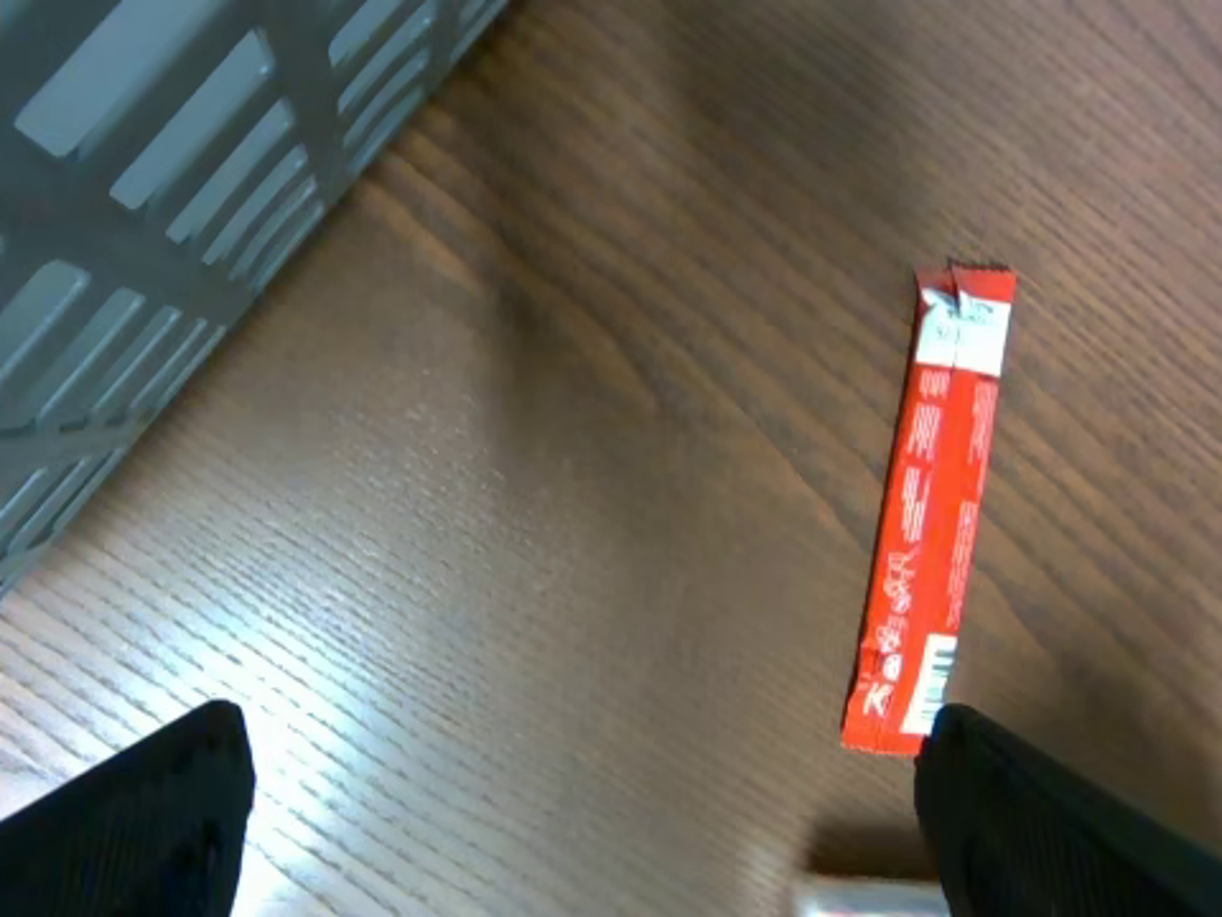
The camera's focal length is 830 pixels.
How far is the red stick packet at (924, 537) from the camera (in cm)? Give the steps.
Physical size ≈ 15.7 cm
Edges: (889, 752), (969, 267)
Size in pixels = √((969 − 889)² + (752 − 267)²) = 492 px
Depth = focal length × physical size / size in pixels = 830 × 15.7 / 492 = 26.5 cm
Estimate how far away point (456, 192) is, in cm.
24.7
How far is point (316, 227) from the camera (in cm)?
24.0
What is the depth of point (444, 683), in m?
0.247
